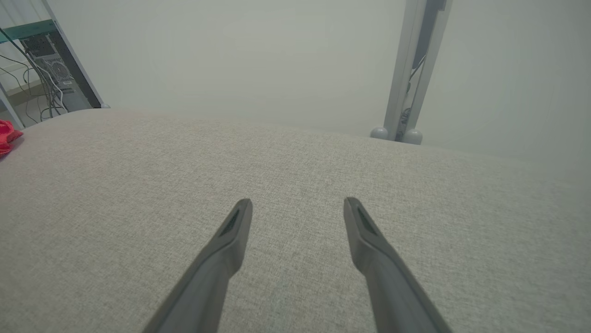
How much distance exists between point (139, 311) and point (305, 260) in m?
0.099

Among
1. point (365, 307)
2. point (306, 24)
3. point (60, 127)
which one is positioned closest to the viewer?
point (365, 307)

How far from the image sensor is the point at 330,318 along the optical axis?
4.60 inches

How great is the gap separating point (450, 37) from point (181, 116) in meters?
0.492

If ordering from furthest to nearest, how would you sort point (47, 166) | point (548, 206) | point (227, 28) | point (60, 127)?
1. point (227, 28)
2. point (60, 127)
3. point (47, 166)
4. point (548, 206)

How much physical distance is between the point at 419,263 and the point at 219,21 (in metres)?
0.614

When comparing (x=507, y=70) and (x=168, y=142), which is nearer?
(x=168, y=142)

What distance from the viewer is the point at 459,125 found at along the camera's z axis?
481 millimetres

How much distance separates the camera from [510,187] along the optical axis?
0.195m

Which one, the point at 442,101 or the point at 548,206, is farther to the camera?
the point at 442,101

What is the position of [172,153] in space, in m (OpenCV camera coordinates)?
(-0.138, -0.037, 0.258)

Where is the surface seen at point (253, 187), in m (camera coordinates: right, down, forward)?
(-0.036, 0.002, 0.201)

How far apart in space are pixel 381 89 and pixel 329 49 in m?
0.140

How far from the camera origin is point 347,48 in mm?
460

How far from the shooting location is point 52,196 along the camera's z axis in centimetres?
20.9

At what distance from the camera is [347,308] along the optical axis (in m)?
0.120

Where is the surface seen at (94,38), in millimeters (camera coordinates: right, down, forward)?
(-594, -436, 647)

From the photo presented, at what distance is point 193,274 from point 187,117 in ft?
1.212

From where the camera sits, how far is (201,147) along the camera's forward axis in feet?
0.875

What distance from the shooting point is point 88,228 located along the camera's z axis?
0.174 meters

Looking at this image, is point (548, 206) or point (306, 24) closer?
point (548, 206)

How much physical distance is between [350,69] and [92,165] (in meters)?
0.474

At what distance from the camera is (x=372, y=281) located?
0.074m
